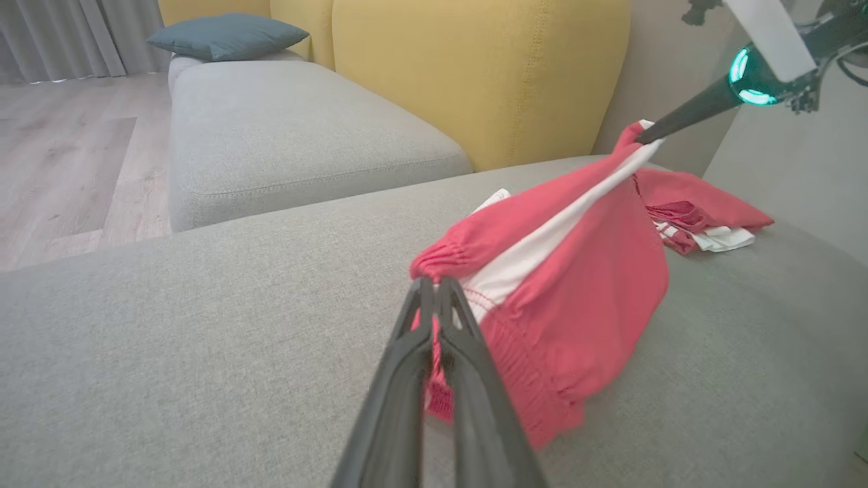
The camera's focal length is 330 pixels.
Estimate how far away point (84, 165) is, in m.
1.245
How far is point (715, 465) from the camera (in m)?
0.204
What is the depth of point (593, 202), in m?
0.171
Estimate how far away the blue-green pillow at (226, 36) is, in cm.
137.2
